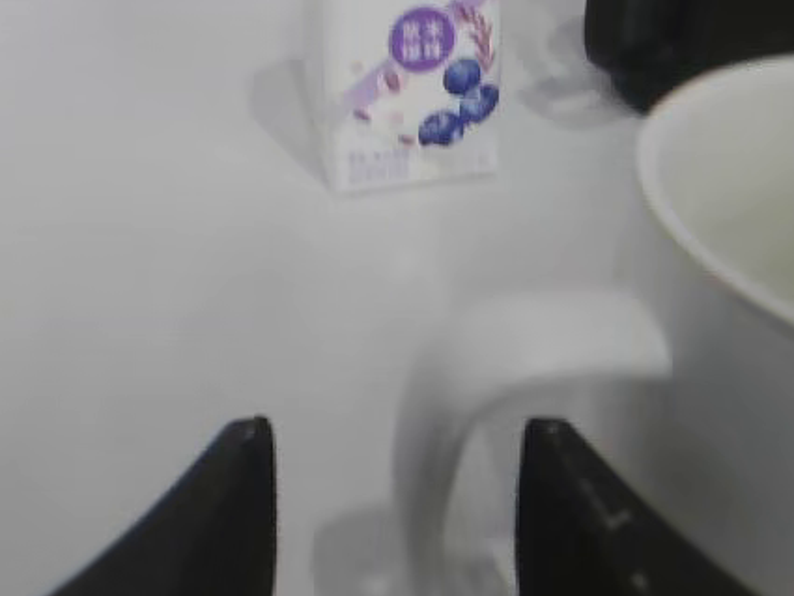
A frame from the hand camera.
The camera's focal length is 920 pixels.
> If the robot was trying to centre the white cup, did its aim overshoot to the right?
no
> Would lifting the white cup straight up in the picture leave it on the left side of the image?
no
